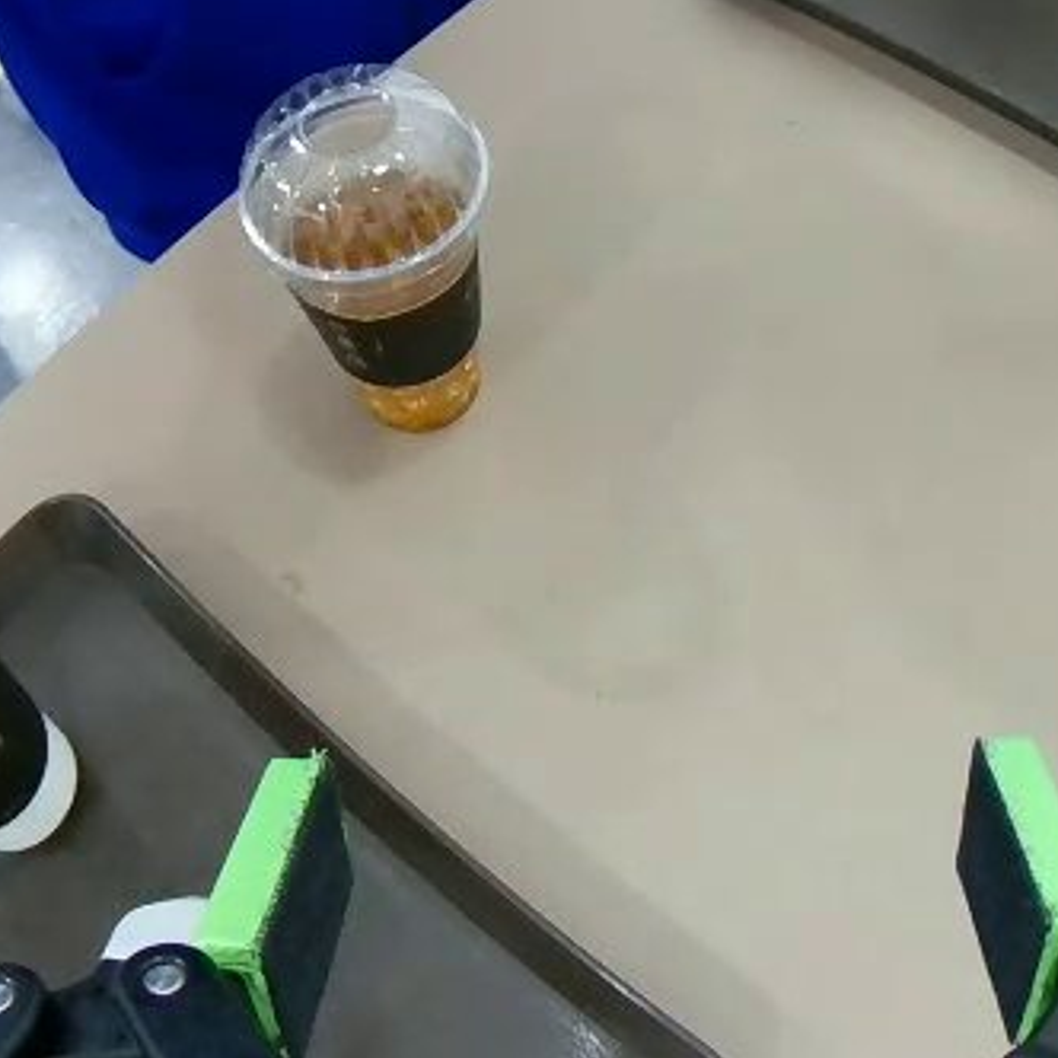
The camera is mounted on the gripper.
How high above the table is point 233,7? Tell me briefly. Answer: Its height is 34 mm.
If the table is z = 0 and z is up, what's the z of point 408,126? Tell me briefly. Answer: Its height is 167 mm.
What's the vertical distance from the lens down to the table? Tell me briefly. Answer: The camera is at 464 mm.
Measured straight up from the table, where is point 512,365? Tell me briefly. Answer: Its height is 0 mm.
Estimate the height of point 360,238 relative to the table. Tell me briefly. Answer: Its height is 147 mm.
